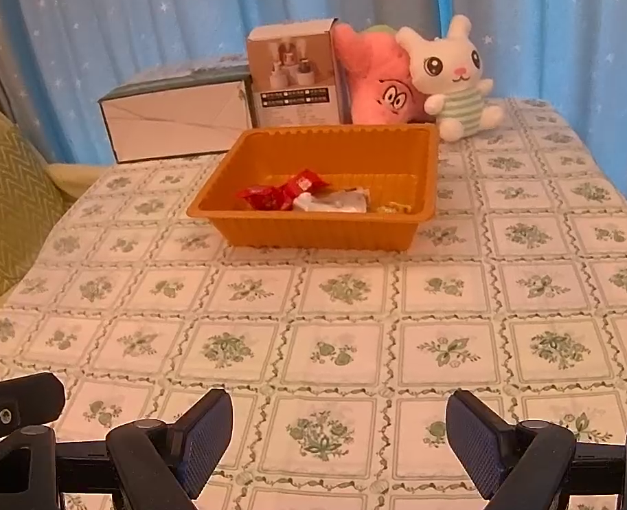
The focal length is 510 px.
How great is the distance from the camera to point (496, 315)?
0.459 m

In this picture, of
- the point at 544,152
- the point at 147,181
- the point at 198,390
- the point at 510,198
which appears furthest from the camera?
the point at 147,181

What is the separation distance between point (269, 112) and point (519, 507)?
80.8cm

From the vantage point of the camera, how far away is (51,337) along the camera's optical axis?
0.524 meters

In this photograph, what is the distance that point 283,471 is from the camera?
0.361 metres

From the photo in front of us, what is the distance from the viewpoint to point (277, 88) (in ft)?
2.597

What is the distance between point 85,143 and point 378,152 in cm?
118.0

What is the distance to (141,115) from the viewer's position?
82.6cm

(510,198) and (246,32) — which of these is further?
(246,32)

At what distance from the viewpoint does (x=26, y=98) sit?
4.694 ft

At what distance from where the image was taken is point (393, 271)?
1.756ft

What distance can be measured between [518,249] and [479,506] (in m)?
0.307

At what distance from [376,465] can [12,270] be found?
1.260 m

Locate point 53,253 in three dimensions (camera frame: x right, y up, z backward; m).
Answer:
(-0.373, 0.006, -0.669)

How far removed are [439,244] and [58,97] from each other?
1.363m

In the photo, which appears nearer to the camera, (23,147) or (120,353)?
(120,353)

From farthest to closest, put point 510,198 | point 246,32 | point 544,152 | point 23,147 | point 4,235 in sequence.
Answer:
1. point 23,147
2. point 4,235
3. point 246,32
4. point 544,152
5. point 510,198

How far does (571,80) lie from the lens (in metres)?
0.893

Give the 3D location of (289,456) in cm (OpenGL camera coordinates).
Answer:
(-2.0, -15.4, -37.3)

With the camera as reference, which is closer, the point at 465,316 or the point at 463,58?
the point at 465,316

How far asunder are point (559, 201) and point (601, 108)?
1.539 feet

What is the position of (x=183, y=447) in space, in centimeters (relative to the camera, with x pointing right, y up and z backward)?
(-2.6, -3.7, -9.3)

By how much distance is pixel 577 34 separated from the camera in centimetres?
83.4
